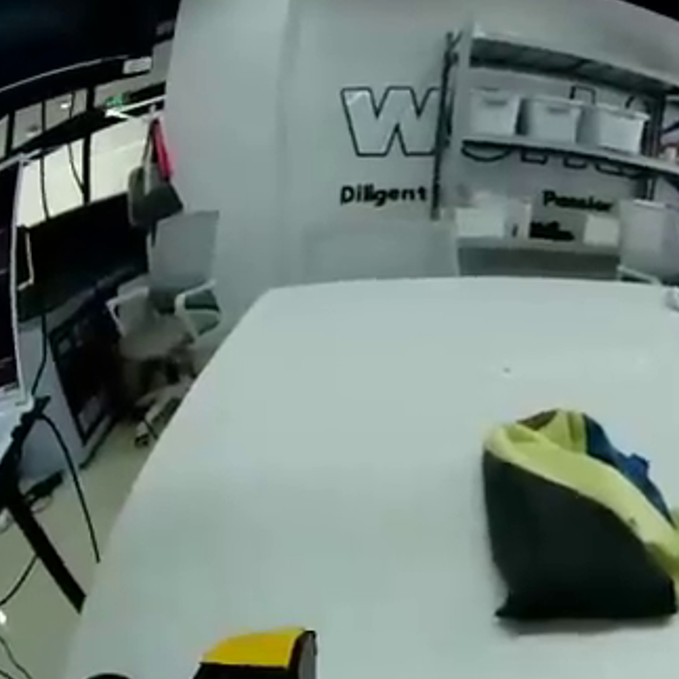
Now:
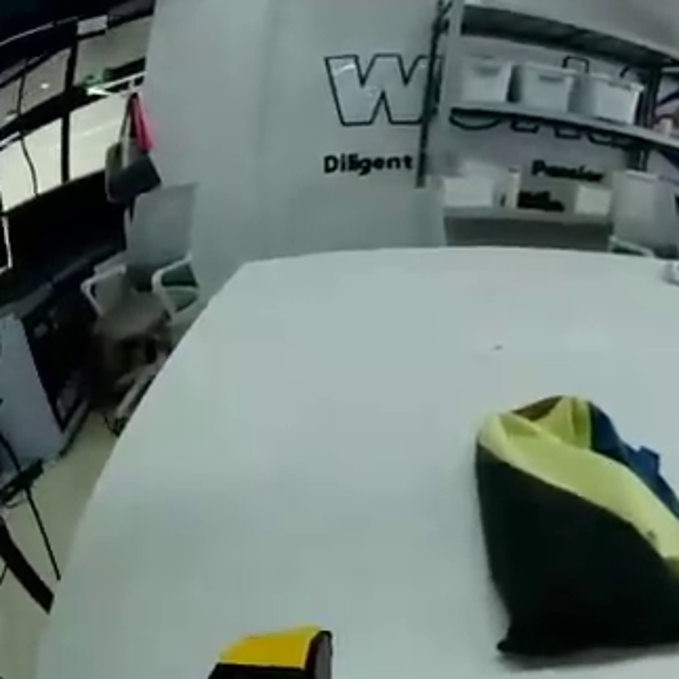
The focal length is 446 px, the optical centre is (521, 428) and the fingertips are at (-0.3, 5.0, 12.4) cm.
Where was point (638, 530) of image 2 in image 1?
[621, 519]
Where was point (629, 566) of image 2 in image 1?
[614, 551]
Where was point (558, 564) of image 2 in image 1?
[551, 546]
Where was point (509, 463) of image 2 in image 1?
[513, 464]
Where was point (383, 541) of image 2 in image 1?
[397, 531]
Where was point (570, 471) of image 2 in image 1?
[567, 471]
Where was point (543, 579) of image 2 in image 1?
[538, 561]
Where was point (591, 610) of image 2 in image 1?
[578, 585]
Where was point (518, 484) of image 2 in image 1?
[520, 481]
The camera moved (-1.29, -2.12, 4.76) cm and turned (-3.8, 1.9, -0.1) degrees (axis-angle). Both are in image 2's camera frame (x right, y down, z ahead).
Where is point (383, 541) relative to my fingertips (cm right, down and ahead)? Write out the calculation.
In image 1: (397, 531)
Lens distortion: small
Corrected for the turn = (397, 531) rotated by (3.8, -1.9, 0.1) degrees = (382, 501)
Parallax in y = 501 - 541 = -40 px
Pixels from centre = 501 - 428 = 73 px
Depth = (focal length * move down - pixels from centre * move ahead) / parallax = (446 * (-2.12) - 73 * 4.76) / (-40) = (-945.52 - 347.48) / (-40) = -1293 / (-40) = 32.3 cm
Right of the camera ≈ -10.5 cm
Down from the camera ≈ 8.6 cm
Offset = (right, down, depth) - fingertips = (-10.5, 8.6, 32.3) - (-0.3, 5.0, 12.4) = (-10.2, 3.6, 19.9) cm
Between the fingers? no
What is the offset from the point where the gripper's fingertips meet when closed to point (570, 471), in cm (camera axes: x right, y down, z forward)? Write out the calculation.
In image 1: (567, 471)
Lens distortion: small
Corrected for the turn = (567, 471) rotated by (3.8, -1.9, 0.1) degrees = (552, 441)
Parallax in y = 441 - 471 = -30 px
Pixels from centre = 441 - 428 = 13 px
Depth = (focal length * move down - pixels from centre * move ahead) / parallax = (446 * (-2.12) - 13 * 4.76) / (-30) = (-945.52 - 61.88) / (-30) = -1007.4 / (-30) = 33.6 cm
Right of the camera = (x - centre x) * depth / focal length = (570 - 521) * 33.6 / 446 = 3.7 cm
Down from the camera = (y - centre y) * depth / focal length = (471 - 428) * 33.6 / 446 = 3.2 cm
Offset = (right, down, depth) - fingertips = (3.7, 3.2, 33.6) - (-0.3, 5.0, 12.4) = (4.0, -1.8, 21.2) cm
Between the fingers? no
